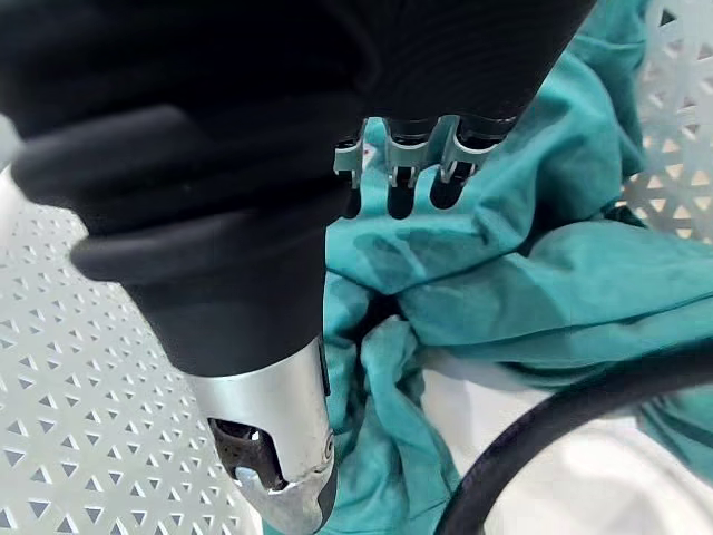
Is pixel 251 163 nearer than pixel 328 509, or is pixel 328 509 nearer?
pixel 251 163

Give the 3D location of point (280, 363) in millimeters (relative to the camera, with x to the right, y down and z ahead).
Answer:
(-14, 18, 72)

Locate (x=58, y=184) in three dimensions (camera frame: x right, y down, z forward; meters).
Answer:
(-0.043, -0.014, 0.051)

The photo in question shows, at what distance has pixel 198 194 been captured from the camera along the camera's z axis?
0.051 m

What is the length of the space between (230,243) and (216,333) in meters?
0.022

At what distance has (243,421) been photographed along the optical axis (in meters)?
0.074

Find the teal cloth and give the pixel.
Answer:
[557, 280]

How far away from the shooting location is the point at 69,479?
0.412ft

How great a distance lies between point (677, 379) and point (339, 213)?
170mm

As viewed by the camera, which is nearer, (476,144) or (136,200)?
(136,200)

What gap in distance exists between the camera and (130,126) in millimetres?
45

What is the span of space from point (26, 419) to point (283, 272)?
0.141 m

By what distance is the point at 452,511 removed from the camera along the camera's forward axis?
0.157m

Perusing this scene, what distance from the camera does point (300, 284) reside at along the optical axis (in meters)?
0.067

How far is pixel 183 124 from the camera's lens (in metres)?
0.045

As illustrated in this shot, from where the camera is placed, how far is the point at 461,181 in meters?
0.147

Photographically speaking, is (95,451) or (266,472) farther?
(95,451)

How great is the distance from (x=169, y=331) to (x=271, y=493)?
47 millimetres
